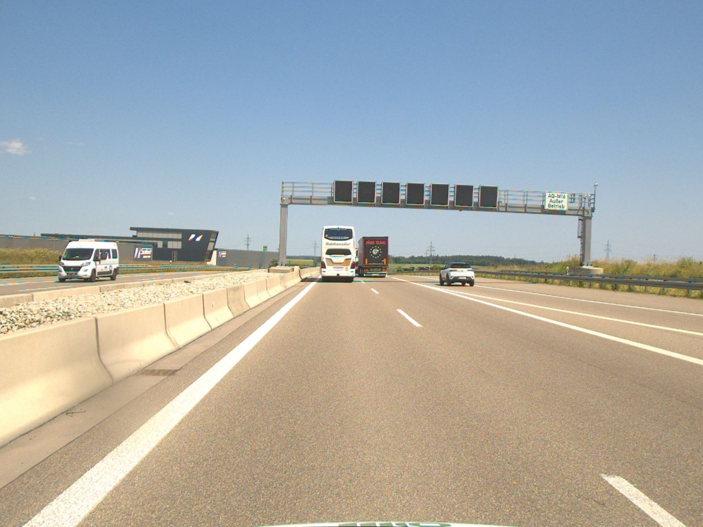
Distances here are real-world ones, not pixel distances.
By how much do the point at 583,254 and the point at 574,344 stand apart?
43.8m

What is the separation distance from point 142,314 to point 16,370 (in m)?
4.17

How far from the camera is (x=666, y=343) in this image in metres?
13.4

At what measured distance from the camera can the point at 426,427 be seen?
6519 millimetres

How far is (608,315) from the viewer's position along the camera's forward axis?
67.2ft

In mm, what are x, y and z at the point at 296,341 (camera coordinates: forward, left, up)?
(13329, 1024, -1403)

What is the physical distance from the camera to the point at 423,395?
26.8 feet

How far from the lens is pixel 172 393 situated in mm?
8044

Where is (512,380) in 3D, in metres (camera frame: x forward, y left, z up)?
(9.11, -2.07, -1.43)

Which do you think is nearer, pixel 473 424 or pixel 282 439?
pixel 282 439

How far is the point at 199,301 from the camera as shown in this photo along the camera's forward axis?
1524cm

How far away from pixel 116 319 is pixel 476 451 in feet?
18.3

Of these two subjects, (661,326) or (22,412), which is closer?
(22,412)

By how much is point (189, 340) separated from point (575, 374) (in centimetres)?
712

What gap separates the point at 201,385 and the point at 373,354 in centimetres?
366

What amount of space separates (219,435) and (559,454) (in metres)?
2.86

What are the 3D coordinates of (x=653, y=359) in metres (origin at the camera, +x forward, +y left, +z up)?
(11.16, -4.76, -1.45)

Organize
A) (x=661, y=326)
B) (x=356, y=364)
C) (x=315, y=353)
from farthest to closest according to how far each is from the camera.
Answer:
(x=661, y=326) → (x=315, y=353) → (x=356, y=364)

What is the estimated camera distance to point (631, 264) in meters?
48.5

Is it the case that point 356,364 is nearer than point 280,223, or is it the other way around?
point 356,364

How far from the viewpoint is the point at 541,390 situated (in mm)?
8445

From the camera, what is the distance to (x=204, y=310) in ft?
51.4

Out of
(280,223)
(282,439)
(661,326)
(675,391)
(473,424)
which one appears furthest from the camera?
(280,223)
